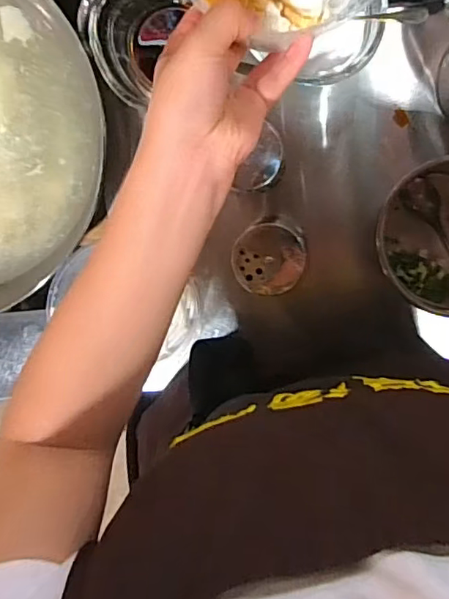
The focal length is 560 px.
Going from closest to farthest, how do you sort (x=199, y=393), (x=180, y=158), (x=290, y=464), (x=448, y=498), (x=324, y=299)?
(x=448, y=498)
(x=290, y=464)
(x=180, y=158)
(x=199, y=393)
(x=324, y=299)

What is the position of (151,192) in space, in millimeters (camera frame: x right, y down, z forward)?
(-38, -58, 299)

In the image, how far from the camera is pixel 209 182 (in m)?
0.300

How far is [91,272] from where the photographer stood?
32.5 centimetres

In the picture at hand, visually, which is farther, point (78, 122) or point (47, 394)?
point (78, 122)

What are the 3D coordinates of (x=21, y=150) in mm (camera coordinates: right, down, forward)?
(-206, -154, 577)

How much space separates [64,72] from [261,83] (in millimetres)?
306

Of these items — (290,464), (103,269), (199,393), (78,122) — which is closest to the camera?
(290,464)

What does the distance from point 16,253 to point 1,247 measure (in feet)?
0.050

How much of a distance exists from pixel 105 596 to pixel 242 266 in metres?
0.278

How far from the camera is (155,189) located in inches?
11.74

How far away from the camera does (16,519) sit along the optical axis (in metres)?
0.311

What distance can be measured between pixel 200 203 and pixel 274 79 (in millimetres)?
93

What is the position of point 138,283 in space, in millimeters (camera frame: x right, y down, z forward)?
(-47, -10, 317)

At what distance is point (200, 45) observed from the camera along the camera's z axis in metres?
0.279

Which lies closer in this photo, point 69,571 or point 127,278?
point 69,571

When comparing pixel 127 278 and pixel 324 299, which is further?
pixel 324 299

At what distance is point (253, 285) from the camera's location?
1.541 feet

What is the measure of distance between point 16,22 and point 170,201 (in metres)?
0.381

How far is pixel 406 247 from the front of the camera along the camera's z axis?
0.541 m

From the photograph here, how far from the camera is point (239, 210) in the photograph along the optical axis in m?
0.576

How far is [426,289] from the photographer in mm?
550
